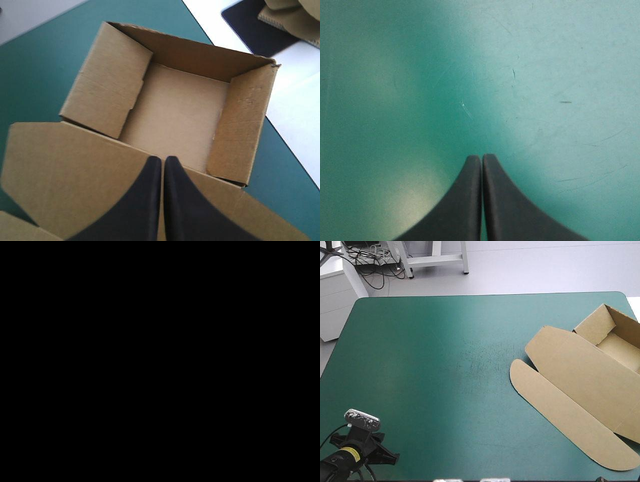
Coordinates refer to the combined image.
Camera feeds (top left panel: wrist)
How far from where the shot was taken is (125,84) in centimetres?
39.7

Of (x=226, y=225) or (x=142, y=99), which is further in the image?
(x=142, y=99)

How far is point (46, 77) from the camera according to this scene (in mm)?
537

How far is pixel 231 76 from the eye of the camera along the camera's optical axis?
423mm

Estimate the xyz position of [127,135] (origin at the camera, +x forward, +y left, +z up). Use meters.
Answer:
(0.441, 0.058, -0.048)

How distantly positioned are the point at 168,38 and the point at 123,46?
2.95 inches

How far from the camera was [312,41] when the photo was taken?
1.501ft

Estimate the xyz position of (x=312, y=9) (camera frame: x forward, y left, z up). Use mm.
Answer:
(413, -254, 165)

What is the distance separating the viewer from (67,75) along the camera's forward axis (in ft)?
1.738

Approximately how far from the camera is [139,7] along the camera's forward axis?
564mm

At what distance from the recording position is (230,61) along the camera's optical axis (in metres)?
0.372

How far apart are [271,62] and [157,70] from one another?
0.690 ft

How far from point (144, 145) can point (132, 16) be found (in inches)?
11.85

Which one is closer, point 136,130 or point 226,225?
point 226,225

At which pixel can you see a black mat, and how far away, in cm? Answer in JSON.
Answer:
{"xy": [250, 22], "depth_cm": 50.2}

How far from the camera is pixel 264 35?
0.488 meters

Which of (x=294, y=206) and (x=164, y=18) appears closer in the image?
(x=294, y=206)

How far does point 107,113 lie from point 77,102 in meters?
0.048
